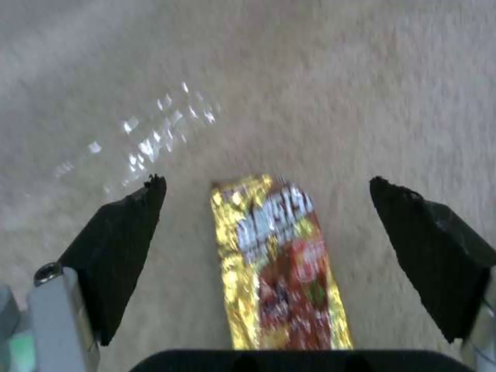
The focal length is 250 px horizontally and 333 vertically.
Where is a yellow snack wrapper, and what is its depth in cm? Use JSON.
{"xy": [279, 268], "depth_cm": 15.5}
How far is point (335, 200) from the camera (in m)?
0.176
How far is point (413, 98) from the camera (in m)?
0.201
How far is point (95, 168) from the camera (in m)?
0.192
